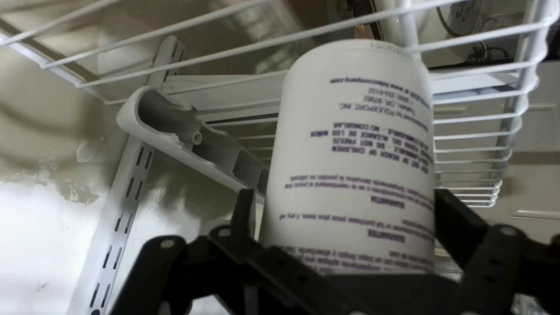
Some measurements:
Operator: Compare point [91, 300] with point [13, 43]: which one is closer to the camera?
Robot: Going with point [13, 43].
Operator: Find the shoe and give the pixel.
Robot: I can't find the shoe in this picture.
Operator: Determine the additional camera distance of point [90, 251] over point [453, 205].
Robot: Approximately 0.144 metres.
